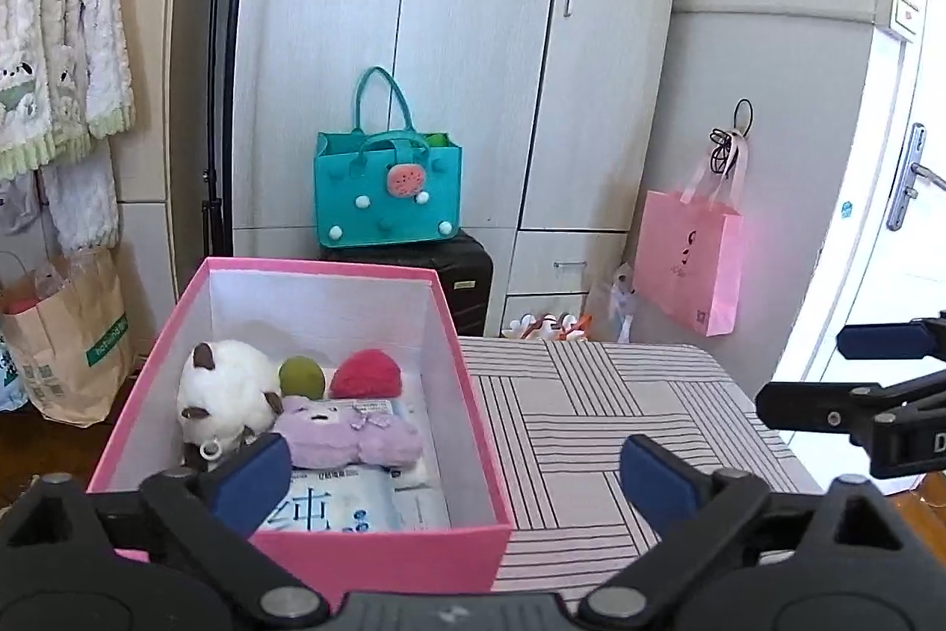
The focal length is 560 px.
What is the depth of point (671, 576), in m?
0.061
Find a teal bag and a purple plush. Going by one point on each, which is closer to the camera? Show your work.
Teal bag: pixel (382, 188), depth ≈ 105.7 cm
Purple plush: pixel (328, 435), depth ≈ 34.2 cm
Compare the depths: 34.2 < 105.7
Answer: purple plush
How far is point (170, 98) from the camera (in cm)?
111.0
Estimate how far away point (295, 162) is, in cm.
116.0
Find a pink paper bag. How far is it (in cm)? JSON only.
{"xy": [693, 239], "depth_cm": 112.6}
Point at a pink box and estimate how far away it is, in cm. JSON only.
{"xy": [320, 310], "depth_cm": 48.2}
